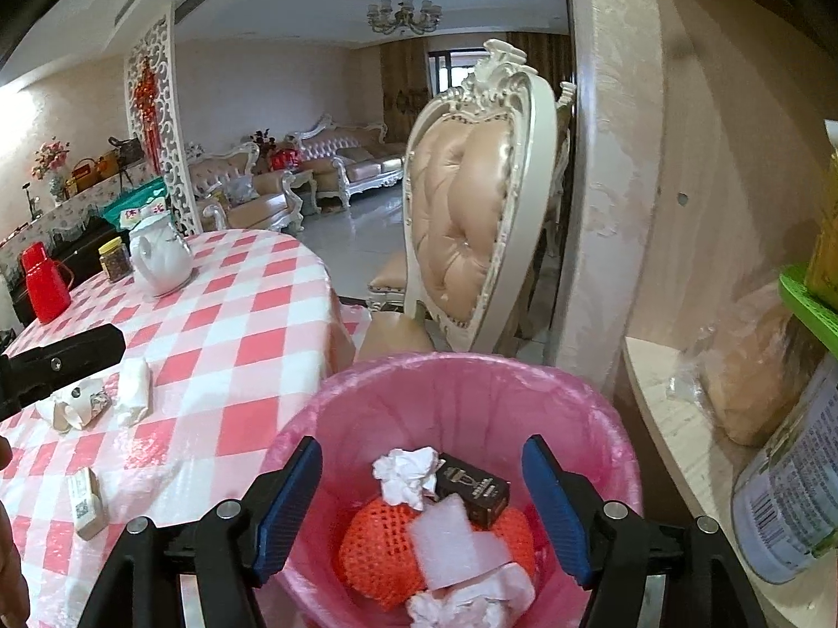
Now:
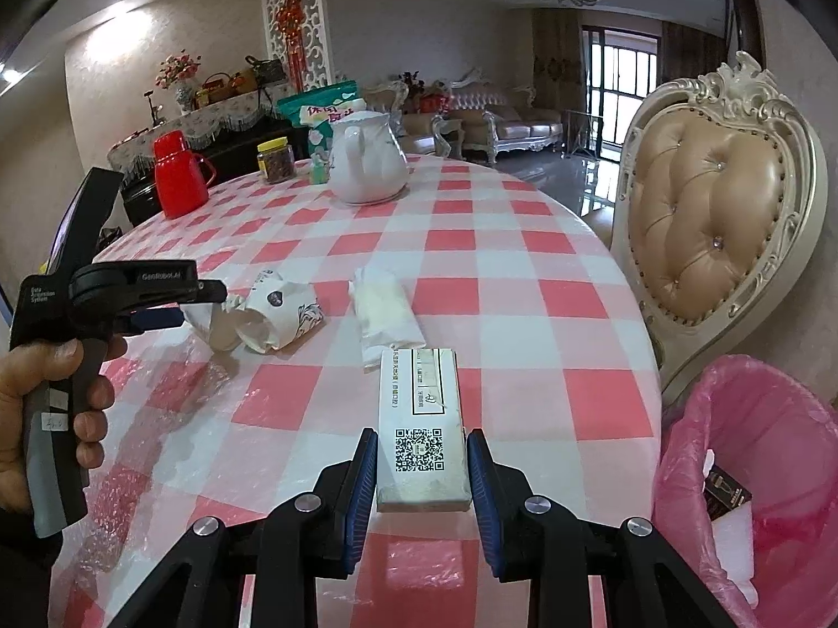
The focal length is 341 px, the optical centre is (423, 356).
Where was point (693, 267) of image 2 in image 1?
[449, 272]
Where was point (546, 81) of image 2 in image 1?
[395, 115]
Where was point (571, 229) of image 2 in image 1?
[301, 278]
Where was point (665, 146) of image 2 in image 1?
[425, 162]
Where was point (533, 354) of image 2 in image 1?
[211, 399]
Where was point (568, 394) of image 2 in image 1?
[222, 424]
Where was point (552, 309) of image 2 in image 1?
[239, 360]
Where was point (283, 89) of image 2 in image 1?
[142, 169]
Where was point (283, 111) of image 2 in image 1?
[107, 218]
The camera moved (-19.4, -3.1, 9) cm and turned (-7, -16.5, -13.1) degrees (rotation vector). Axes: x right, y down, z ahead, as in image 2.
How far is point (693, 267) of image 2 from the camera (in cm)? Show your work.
In image 1: (449, 272)
Lens distortion: too large to triangulate
Depth by eye ≈ 39.6 cm
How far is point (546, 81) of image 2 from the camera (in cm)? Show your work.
In image 1: (395, 115)
Lens distortion: too large to triangulate
Depth by eye ≈ 382.0 cm
